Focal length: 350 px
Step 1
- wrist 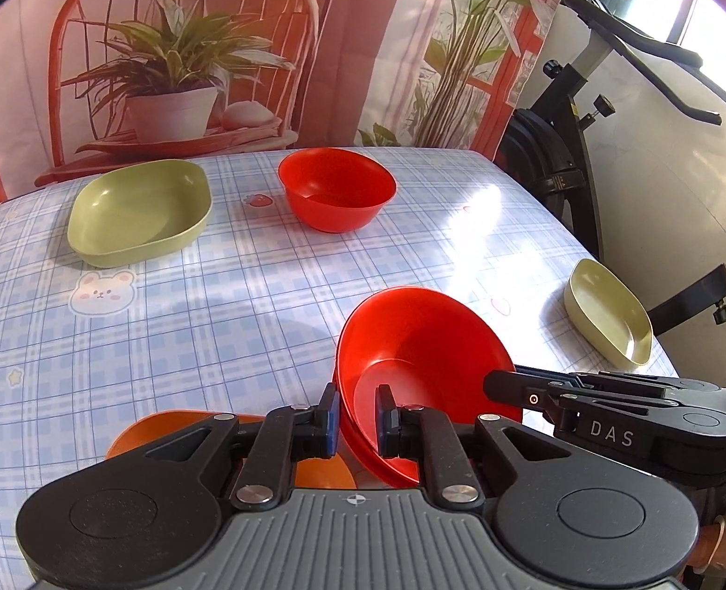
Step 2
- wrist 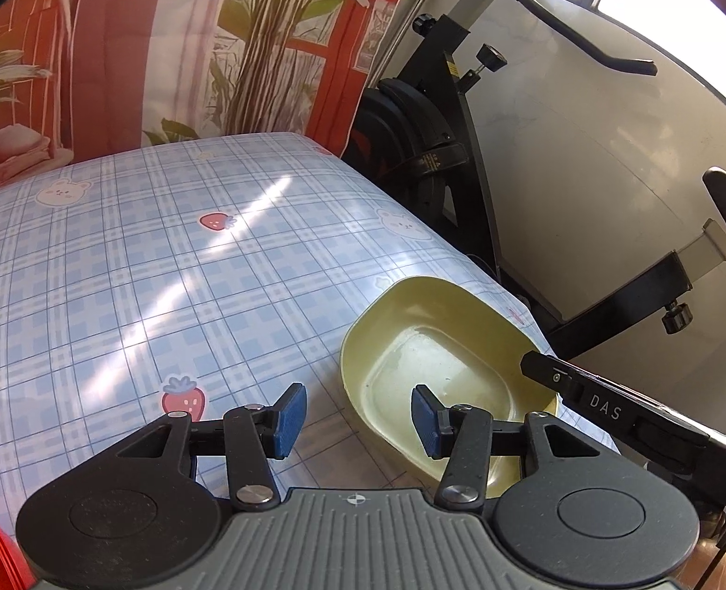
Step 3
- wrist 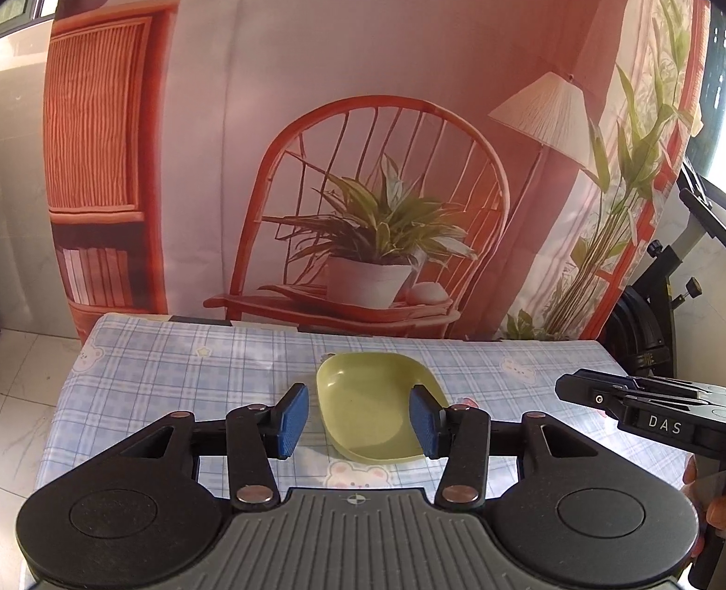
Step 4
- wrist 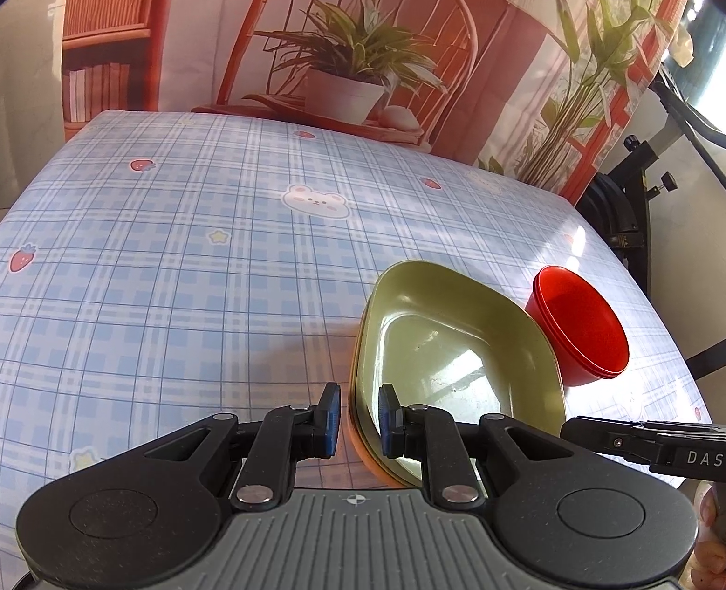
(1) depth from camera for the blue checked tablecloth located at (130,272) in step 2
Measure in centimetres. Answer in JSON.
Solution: {"answer_cm": 18.6}
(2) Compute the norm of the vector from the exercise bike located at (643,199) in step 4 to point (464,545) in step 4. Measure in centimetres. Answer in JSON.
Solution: {"answer_cm": 98.9}
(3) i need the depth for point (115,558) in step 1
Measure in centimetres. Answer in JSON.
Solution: {"answer_cm": 3.3}
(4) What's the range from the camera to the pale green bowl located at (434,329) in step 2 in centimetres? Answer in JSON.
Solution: {"answer_cm": 22.4}
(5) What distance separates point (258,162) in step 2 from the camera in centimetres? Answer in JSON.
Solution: {"answer_cm": 32.7}
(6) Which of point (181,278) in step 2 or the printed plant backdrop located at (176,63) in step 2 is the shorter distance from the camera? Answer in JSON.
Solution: {"answer": "point (181,278) in step 2"}
